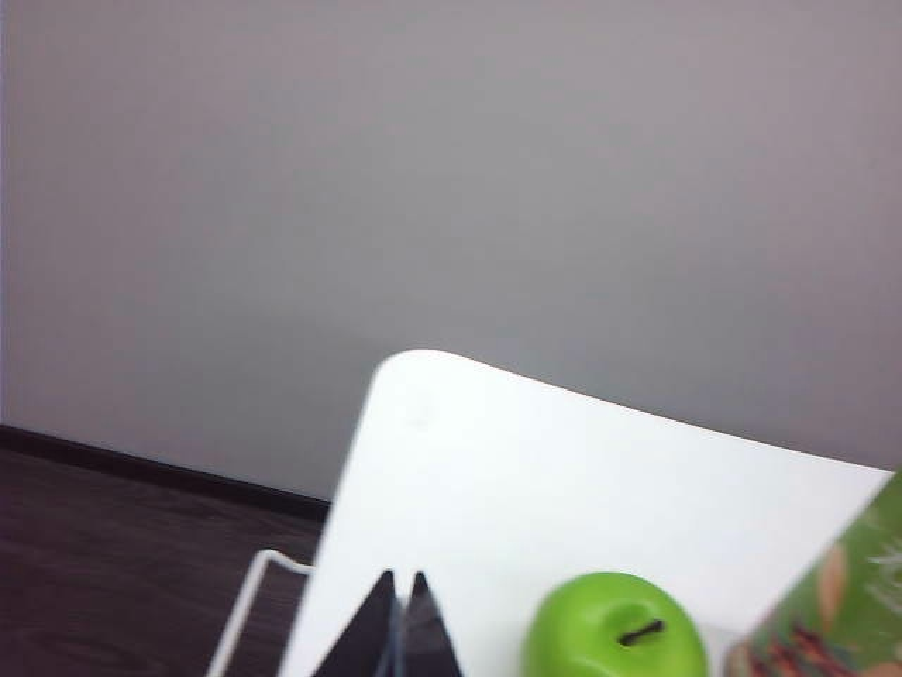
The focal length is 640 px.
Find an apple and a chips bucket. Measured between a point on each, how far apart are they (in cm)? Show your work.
Apple: pixel (613, 642), depth ≈ 26.8 cm
Chips bucket: pixel (846, 607), depth ≈ 26.5 cm
Difference in the image plane ≈ 9.7 cm
Depth difference = 26.8 − 26.5 = 0.3 cm
Total distance = √(difference in the image plane² + depth difference²) = √(9.7² + 0.3²) = 9.7 cm
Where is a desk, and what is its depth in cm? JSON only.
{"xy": [564, 478], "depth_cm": 42.7}
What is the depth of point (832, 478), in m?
0.483
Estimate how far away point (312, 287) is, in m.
0.855
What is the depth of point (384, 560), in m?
0.345
